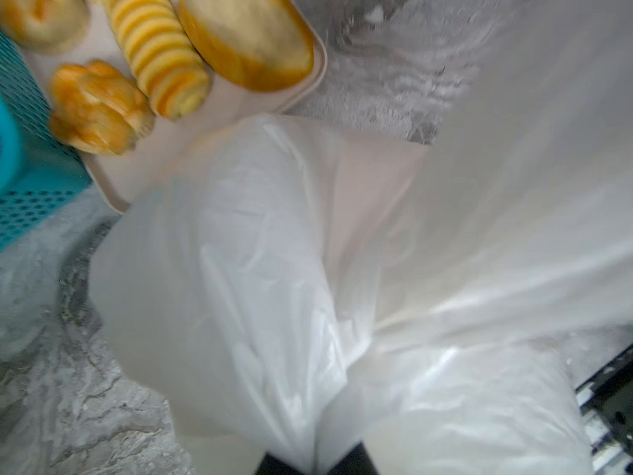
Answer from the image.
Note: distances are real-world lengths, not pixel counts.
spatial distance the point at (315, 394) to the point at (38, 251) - 36.5 cm
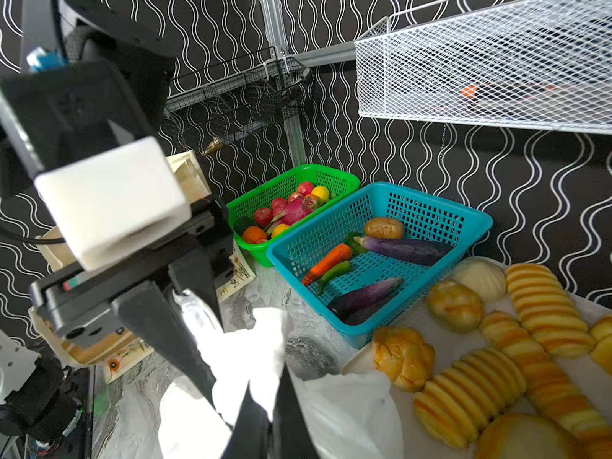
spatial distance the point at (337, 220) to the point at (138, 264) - 53.3 cm
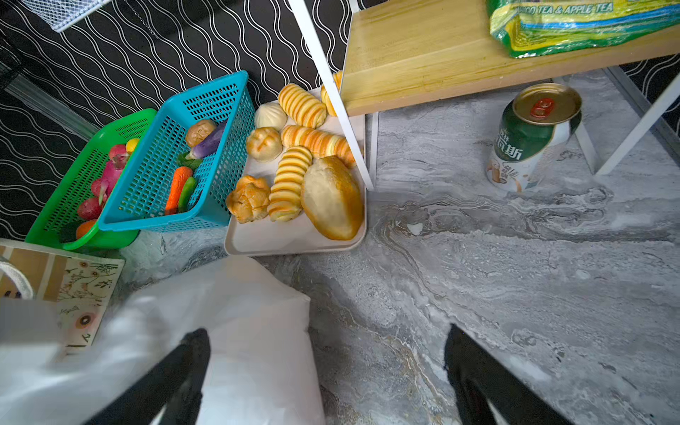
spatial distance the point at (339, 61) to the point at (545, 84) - 37.4 cm
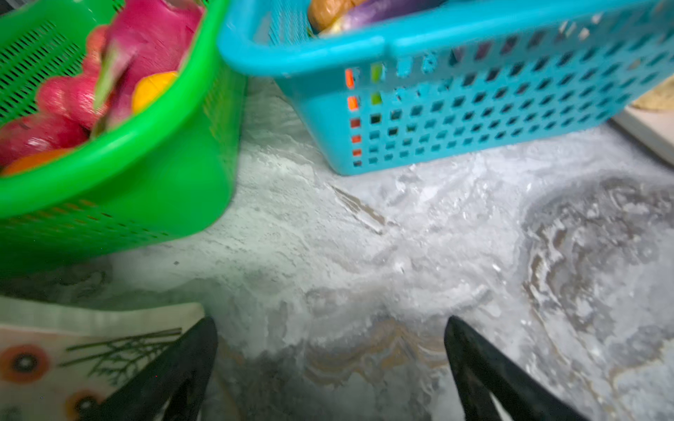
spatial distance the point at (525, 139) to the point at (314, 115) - 15.3 cm
